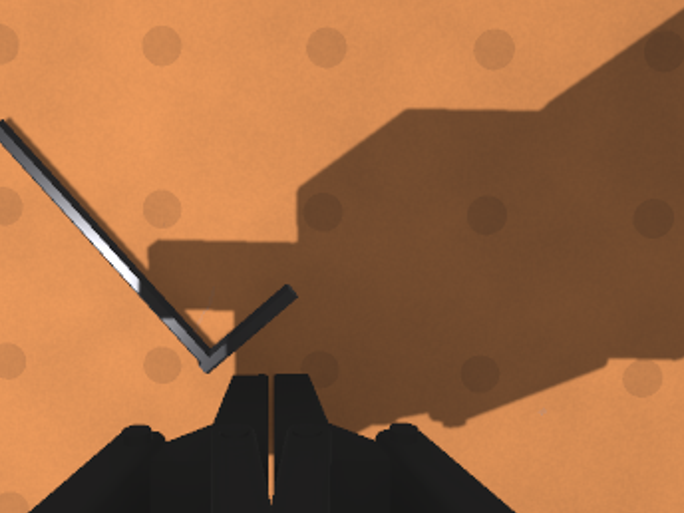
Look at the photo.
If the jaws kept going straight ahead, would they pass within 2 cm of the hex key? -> nope
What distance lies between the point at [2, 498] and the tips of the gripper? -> 6.2 cm
